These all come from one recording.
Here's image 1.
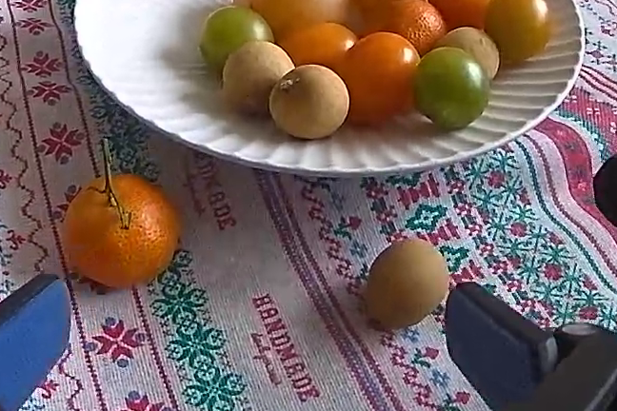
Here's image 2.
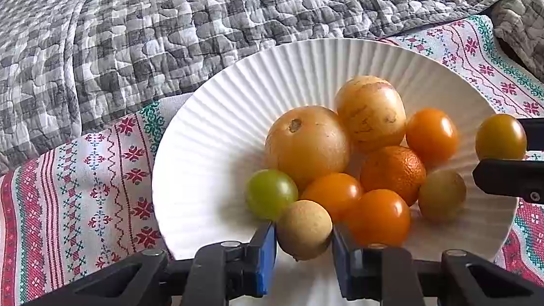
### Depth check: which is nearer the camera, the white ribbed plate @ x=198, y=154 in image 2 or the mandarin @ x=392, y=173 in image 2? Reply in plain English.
The mandarin sits closer.

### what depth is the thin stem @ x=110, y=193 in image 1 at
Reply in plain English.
About 22.1cm from the camera.

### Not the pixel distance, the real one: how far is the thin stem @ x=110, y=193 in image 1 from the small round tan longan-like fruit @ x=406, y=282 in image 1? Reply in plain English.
Around 9.7cm, point to point.

